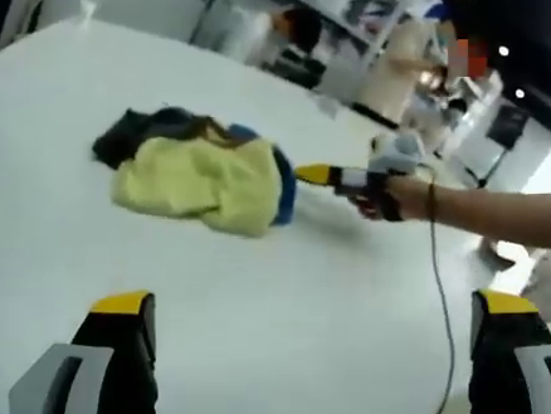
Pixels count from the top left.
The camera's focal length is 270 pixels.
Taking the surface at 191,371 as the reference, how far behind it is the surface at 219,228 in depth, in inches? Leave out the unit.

5

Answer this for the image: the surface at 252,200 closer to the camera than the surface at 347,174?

Yes

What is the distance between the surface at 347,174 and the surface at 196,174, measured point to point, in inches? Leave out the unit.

8

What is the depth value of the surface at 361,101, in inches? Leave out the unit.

58

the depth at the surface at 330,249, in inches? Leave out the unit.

15

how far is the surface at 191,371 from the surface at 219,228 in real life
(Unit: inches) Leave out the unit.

7

